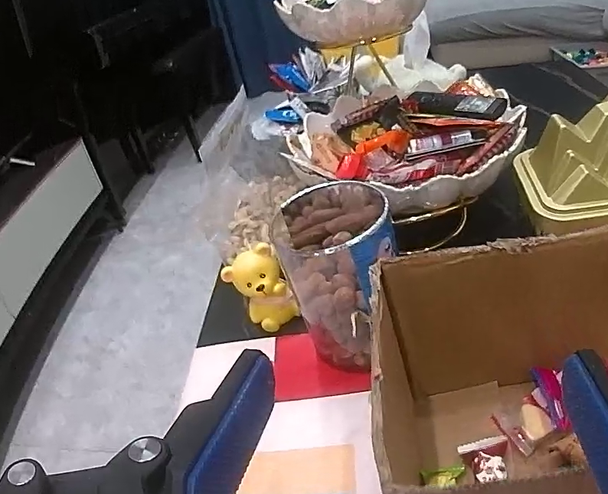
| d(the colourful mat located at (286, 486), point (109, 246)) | 152.4 centimeters. |
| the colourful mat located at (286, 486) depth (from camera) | 33.7 centimeters. |
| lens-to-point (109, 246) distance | 166.9 centimeters. |
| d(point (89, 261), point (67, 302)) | 21.8 centimeters. |
